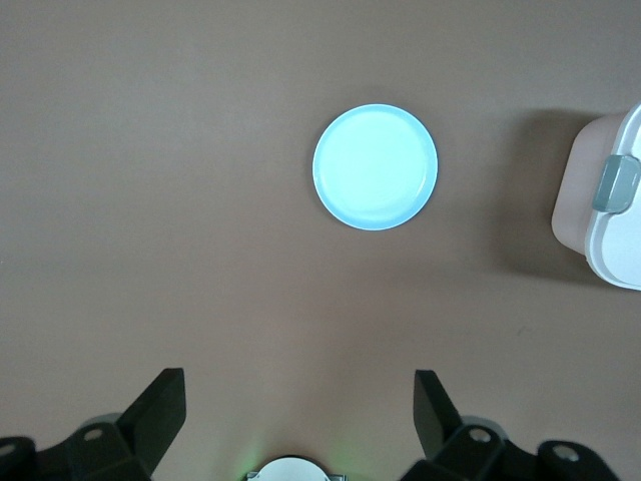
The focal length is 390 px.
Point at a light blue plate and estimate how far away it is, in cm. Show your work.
Location: (375, 169)
Edges: (312, 167), (437, 167)
Apparent span = 437 - 312 = 125 px
True span: about 18.6 cm
Distance = focal length * true span / apparent span = 390 * 18.6 / 125 = 58.0 cm
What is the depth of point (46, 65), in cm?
58.3
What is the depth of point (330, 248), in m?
0.630
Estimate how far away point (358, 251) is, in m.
0.629
